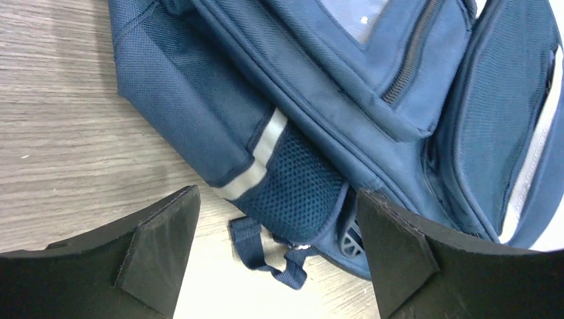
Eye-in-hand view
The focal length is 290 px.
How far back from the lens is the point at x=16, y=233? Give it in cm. 14.9 cm
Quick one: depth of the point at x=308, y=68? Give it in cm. 14.0 cm
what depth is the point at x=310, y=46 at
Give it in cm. 13.3 cm
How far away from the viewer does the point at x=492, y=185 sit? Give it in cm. 21.2 cm
